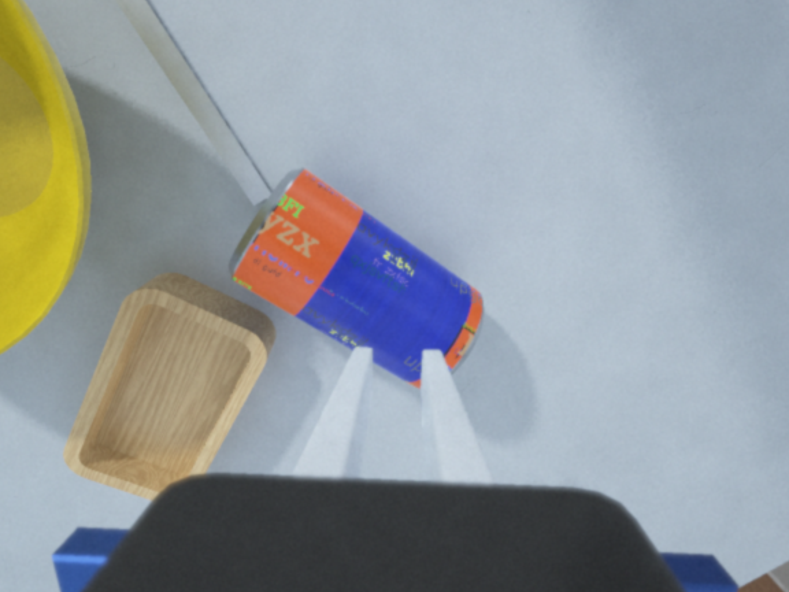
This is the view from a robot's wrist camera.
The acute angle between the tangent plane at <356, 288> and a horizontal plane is 12°.
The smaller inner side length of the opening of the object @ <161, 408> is 6.5 centimetres.
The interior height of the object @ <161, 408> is 1.9 centimetres.
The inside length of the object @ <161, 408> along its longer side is 12.8 centimetres.
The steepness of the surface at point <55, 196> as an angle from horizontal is 44°.
